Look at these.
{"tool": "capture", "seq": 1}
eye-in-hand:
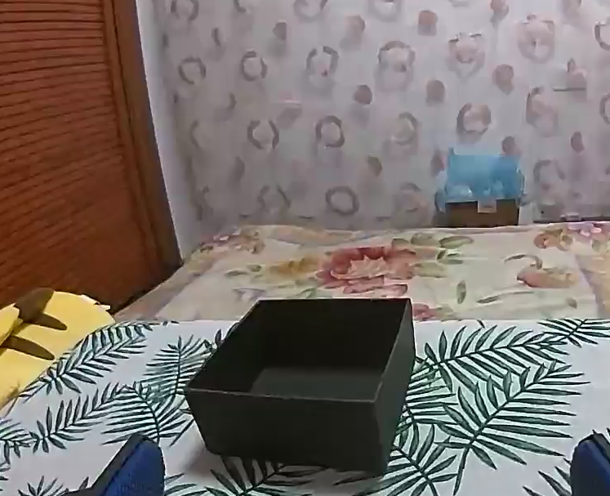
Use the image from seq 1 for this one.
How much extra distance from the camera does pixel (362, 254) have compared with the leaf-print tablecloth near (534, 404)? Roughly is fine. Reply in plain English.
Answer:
How much farther pixel (362, 254) is than the leaf-print tablecloth near (534, 404) from the camera: 1.1 metres.
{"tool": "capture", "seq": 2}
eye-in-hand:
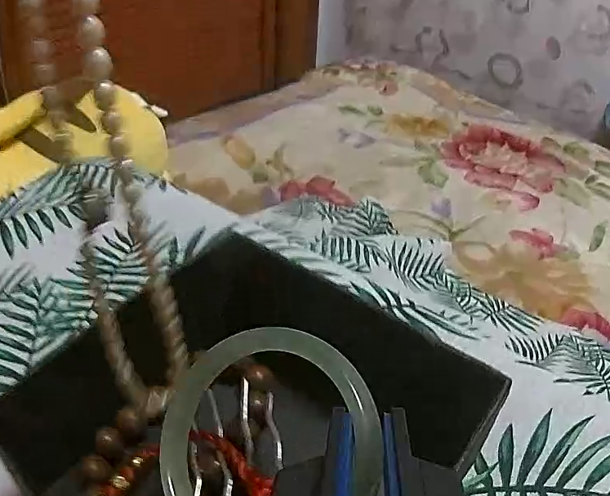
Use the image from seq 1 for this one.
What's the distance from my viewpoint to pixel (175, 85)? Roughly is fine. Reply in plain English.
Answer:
Pixel (175, 85) has a depth from the camera of 2.3 metres.
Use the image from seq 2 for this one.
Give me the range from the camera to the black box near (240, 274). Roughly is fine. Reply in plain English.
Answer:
The camera is separated from the black box near (240, 274) by 0.2 metres.
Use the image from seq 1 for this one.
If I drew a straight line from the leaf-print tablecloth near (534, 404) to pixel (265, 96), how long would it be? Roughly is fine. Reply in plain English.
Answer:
Straight-line distance, the leaf-print tablecloth near (534, 404) to pixel (265, 96): 2.1 metres.
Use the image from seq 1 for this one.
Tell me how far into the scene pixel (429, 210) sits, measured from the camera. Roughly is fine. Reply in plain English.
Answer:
Measured from the camera, pixel (429, 210) is 2.2 metres away.
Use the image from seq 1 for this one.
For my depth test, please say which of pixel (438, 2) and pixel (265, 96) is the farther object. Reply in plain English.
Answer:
Of the two, pixel (438, 2) and pixel (265, 96), the farther is pixel (265, 96).
